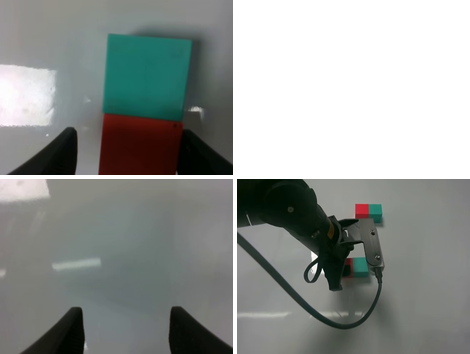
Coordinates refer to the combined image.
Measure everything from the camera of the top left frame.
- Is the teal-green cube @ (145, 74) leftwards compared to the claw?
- Nope.
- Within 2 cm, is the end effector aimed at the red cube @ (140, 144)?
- Yep.
